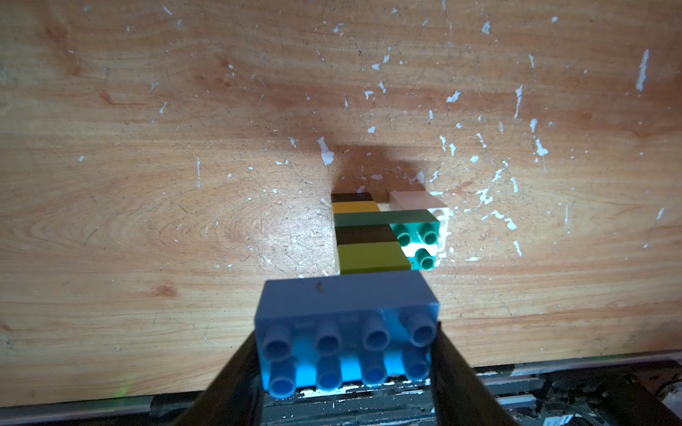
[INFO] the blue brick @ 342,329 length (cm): 6
